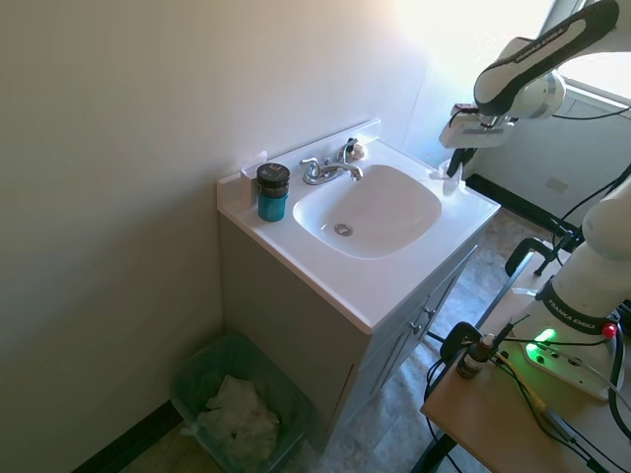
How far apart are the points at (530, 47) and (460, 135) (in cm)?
25.0
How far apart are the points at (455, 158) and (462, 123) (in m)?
0.130
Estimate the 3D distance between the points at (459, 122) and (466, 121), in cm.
1.7
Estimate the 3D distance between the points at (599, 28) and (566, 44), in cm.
4.6
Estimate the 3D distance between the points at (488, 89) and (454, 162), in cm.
27.7
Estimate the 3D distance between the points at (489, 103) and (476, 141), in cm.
20.5
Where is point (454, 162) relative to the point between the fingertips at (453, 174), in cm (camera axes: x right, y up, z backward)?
-0.9, 2.8, 3.3
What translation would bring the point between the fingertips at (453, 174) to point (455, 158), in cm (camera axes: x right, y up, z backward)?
-0.9, 3.6, 4.0
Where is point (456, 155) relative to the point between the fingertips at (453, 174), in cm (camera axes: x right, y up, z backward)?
-0.8, 4.2, 5.0
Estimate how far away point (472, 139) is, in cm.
92.2
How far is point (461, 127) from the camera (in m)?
0.877
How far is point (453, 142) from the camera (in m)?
0.903
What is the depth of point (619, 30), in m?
0.572
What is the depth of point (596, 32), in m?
0.582
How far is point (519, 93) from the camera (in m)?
0.709
